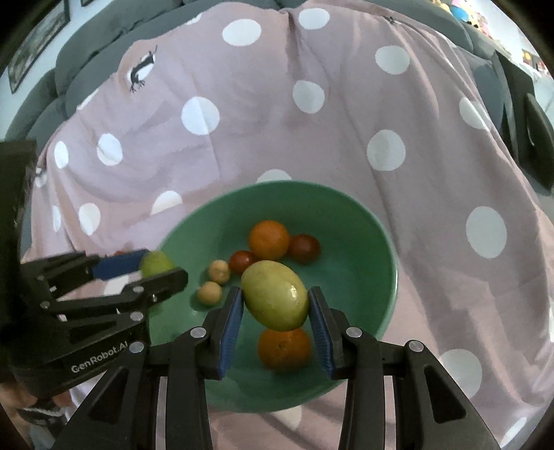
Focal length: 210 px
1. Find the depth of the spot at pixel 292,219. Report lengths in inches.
Somewhere near 9.1 inches.
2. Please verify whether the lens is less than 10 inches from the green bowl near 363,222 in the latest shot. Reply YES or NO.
YES.
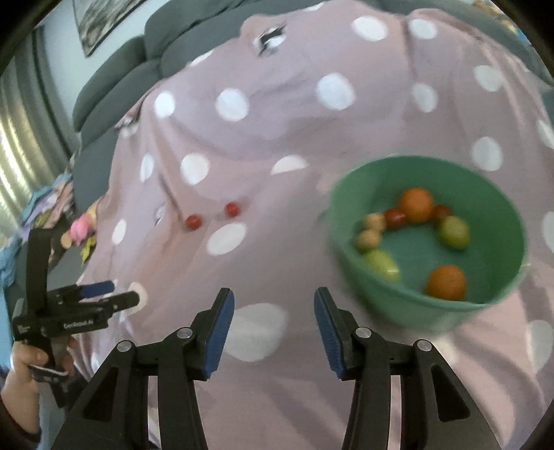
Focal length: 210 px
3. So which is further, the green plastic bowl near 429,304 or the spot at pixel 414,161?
Looks like the spot at pixel 414,161.
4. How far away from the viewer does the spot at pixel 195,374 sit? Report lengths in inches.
It's roughly 2.4 inches from the lens.
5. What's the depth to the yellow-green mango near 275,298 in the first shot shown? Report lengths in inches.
Looks like 4.2 inches.
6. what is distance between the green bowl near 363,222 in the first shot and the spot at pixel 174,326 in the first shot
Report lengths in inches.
My estimate is 7.5 inches.
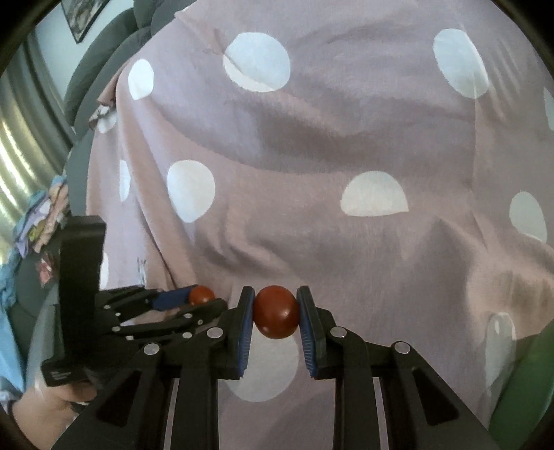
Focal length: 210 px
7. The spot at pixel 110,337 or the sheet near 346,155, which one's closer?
The spot at pixel 110,337 is the nearer one.
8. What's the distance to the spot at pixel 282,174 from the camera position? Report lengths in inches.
The camera is 8.5 inches from the spot at pixel 282,174.
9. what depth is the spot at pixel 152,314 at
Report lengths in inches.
About 7.3 inches.
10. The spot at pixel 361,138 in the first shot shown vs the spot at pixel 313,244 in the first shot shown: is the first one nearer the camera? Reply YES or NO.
NO.
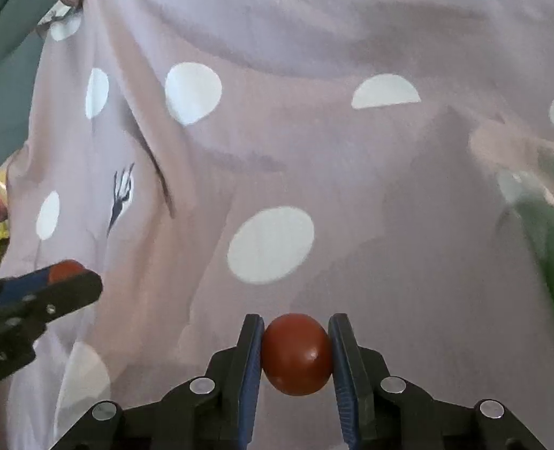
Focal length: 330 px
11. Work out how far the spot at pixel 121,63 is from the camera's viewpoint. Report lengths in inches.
Roughly 12.1 inches.
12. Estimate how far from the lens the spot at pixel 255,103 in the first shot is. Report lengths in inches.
Maybe 12.3 inches.
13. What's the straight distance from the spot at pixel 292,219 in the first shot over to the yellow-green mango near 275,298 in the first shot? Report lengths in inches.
The distance is about 5.4 inches.
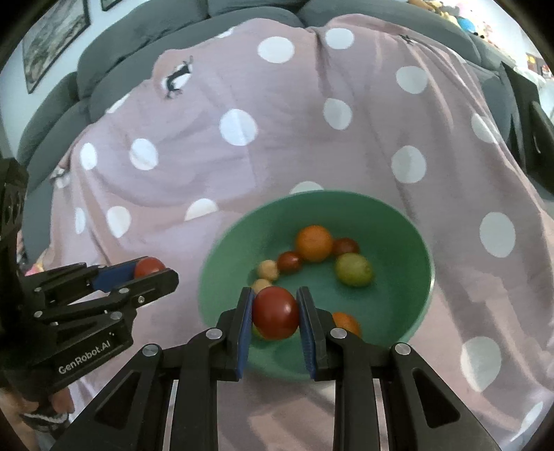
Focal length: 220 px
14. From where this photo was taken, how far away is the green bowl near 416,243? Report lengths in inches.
Roughly 6.4 inches from the viewpoint.
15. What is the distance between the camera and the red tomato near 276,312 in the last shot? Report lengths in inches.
4.0 inches or so.
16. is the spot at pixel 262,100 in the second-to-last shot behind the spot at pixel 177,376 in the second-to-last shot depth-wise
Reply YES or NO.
YES.
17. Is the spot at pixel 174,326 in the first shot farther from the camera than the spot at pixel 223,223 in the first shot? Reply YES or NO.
NO.
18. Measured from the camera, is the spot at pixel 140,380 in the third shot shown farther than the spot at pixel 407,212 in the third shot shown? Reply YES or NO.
NO.
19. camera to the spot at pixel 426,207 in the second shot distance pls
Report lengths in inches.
That's 8.0 inches.
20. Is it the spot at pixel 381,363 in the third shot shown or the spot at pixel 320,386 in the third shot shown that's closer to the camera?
The nearer one is the spot at pixel 381,363 in the third shot shown.
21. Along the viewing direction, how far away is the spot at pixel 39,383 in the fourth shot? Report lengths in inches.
Somewhere near 8.6 inches.
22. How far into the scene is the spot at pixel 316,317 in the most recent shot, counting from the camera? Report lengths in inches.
That's 3.4 inches.
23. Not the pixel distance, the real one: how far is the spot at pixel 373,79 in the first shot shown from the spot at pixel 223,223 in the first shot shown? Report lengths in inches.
13.3 inches or so.
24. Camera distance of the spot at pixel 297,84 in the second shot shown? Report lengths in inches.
Roughly 12.4 inches from the viewpoint.
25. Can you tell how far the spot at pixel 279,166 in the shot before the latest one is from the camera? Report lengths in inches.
Maybe 11.4 inches.
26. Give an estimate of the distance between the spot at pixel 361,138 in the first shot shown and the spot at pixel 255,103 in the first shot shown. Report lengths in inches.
That's roughly 7.4 inches.
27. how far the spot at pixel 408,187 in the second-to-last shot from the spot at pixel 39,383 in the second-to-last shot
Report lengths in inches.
I'd say 14.0 inches.
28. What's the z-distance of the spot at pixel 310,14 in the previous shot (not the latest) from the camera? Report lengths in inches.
Roughly 10.6 inches.
